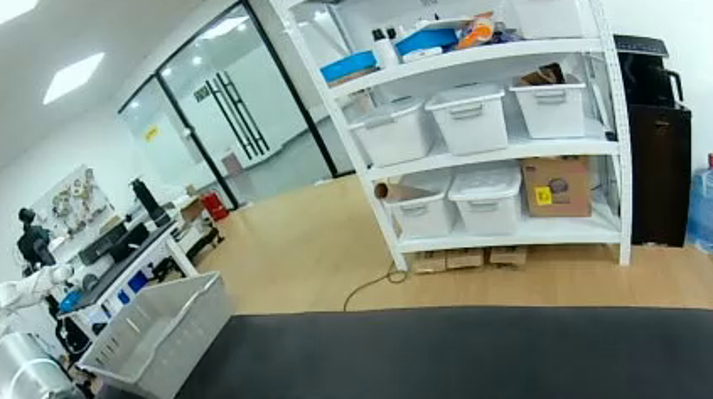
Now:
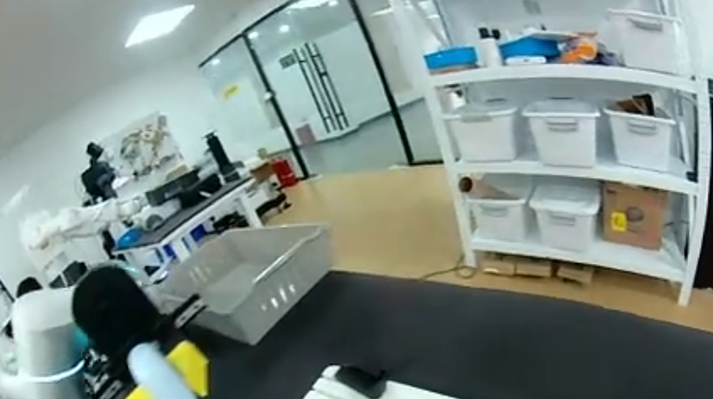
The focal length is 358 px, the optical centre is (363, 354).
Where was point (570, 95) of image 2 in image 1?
[474, 79]
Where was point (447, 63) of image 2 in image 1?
[345, 72]
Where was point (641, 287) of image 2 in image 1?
[579, 255]
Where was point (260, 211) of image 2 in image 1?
[192, 251]
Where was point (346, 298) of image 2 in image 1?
[244, 346]
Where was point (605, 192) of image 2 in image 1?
[525, 170]
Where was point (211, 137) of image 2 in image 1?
[137, 183]
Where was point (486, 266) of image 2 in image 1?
[417, 267]
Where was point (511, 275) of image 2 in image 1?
[443, 271]
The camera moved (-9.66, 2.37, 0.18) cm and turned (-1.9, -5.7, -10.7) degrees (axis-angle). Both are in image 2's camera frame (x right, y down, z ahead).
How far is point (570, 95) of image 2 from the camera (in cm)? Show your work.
Match in image 1: (474, 79)
Lens distortion: too large to triangulate
Depth by eye ≈ 114.8 cm
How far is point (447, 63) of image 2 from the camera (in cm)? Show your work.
Match in image 1: (345, 72)
Lens distortion: too large to triangulate
Depth by eye ≈ 108.5 cm
